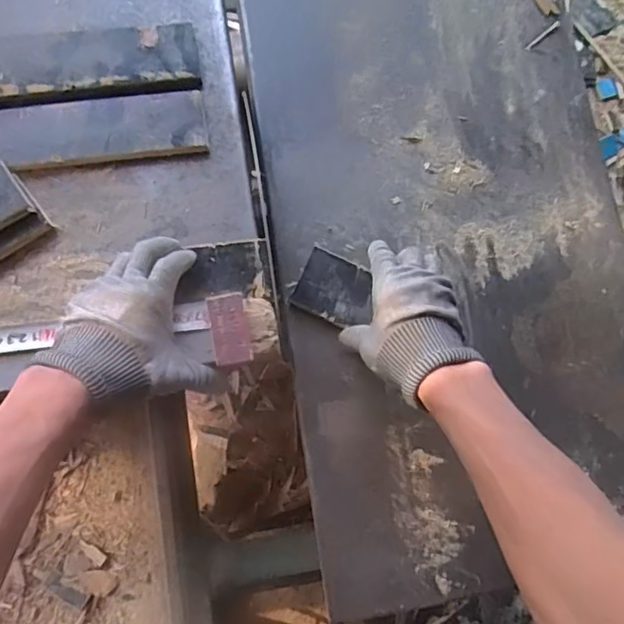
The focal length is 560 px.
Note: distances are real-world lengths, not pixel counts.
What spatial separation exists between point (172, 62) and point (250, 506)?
756mm

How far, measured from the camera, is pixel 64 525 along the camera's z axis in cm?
56.8

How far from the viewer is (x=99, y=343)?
433 millimetres

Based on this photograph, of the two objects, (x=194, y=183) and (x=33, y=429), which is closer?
(x=33, y=429)

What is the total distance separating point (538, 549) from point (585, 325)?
347mm

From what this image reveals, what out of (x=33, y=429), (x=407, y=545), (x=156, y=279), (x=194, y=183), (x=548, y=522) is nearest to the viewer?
(x=548, y=522)

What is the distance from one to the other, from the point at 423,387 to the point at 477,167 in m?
0.298

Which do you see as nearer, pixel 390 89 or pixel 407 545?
pixel 407 545

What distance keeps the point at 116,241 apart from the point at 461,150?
0.378m

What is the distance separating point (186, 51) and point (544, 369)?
1.624ft

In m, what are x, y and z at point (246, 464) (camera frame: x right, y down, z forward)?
(-0.119, 0.276, 1.005)

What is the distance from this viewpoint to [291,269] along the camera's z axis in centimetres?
57.7

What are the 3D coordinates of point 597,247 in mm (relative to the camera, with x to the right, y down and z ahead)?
(310, -70, 605)

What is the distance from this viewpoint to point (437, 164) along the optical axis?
604 millimetres

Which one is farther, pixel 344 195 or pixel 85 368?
pixel 344 195

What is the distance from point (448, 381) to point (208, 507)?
72.2 centimetres

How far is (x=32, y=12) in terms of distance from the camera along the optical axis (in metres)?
0.609

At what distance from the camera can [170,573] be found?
1.796ft

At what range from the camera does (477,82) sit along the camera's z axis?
2.055 feet

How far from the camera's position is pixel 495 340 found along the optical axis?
1.885 ft

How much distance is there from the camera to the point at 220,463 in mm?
991

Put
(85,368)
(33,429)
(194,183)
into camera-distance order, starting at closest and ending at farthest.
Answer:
(33,429), (85,368), (194,183)

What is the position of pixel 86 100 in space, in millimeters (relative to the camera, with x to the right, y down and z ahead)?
(-230, -215, 575)
